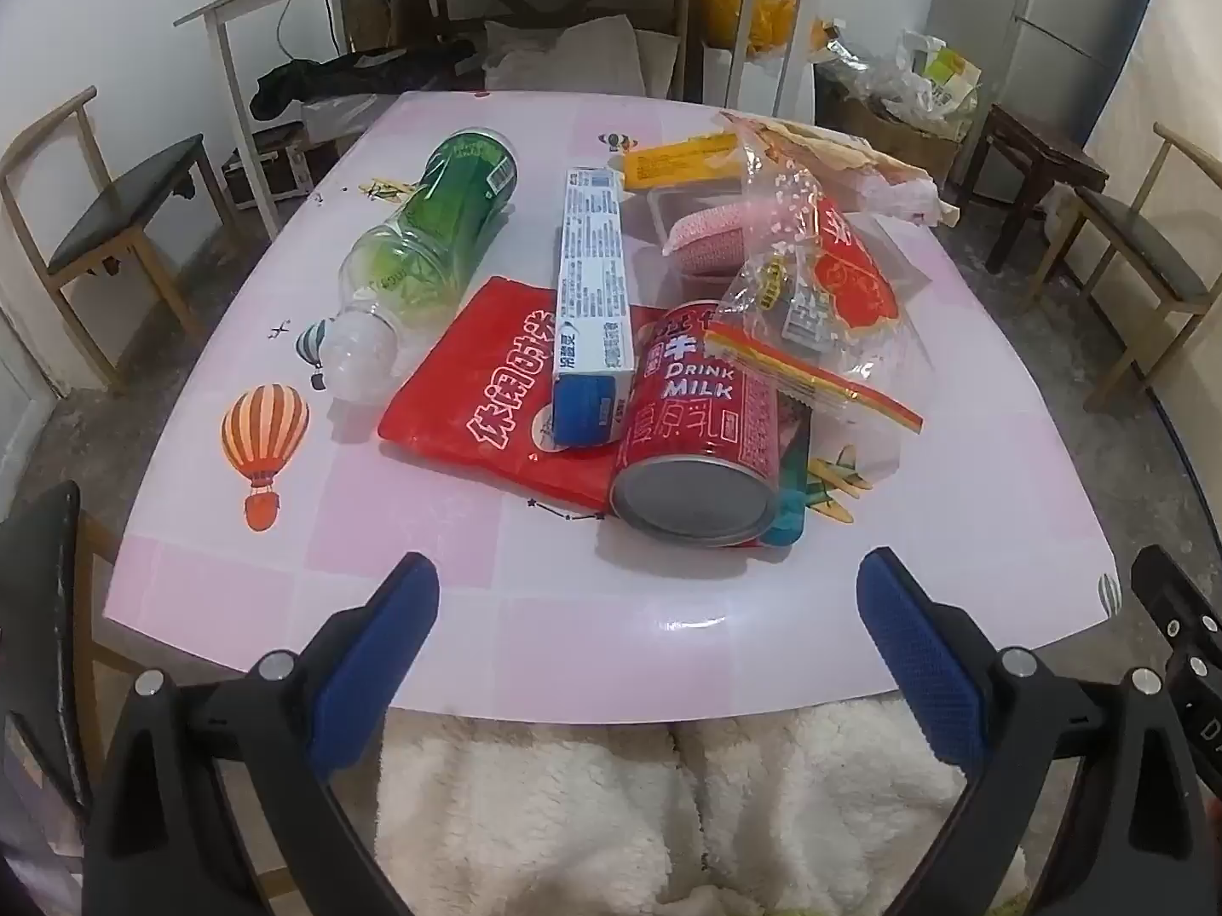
Teleop here, how wide is the white box so I can set the jaws? [centimetres] Roughly is fine.
=> About 3 centimeters
So how far away from us is the white box in this picture? [centimetres] Roughly is fine.
=> About 24 centimeters
